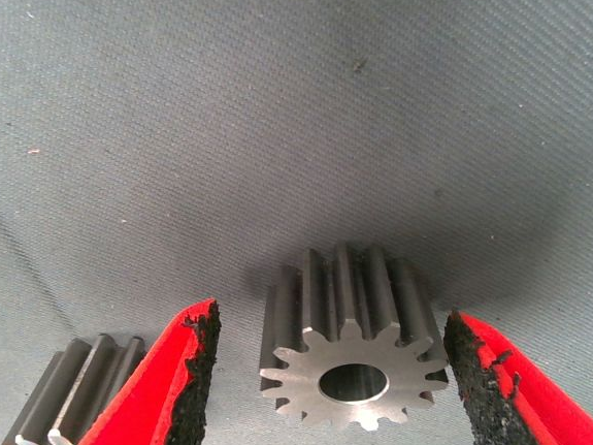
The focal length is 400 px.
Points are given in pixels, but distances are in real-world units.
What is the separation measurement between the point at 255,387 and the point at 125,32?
4.46 inches

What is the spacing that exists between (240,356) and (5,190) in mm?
78

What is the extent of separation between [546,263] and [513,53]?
57mm

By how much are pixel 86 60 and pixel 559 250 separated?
0.376ft

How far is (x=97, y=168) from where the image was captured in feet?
0.283

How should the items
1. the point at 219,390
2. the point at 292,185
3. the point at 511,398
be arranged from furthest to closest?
the point at 219,390 → the point at 292,185 → the point at 511,398

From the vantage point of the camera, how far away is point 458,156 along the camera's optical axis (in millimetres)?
85

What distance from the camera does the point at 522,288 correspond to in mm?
109

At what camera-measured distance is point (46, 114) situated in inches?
3.12

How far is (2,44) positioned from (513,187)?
106 millimetres

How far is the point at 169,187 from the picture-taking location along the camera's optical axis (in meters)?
0.089

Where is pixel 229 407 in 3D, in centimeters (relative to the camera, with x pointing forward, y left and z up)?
(14.5, 2.4, -6.7)

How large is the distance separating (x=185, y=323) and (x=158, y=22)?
56 mm

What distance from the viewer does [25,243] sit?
0.323ft

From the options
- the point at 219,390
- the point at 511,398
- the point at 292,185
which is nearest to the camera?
the point at 511,398

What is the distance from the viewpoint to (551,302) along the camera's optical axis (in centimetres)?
11.2

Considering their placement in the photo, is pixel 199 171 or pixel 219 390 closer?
pixel 199 171

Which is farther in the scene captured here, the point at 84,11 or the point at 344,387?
the point at 344,387

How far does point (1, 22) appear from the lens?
0.070 m

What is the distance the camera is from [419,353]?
0.269 feet

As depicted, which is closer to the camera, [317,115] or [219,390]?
[317,115]

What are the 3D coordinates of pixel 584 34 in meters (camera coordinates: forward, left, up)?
(0.072, -0.052, 0.034)

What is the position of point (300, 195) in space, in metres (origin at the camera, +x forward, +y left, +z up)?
(0.091, -0.001, 0.006)
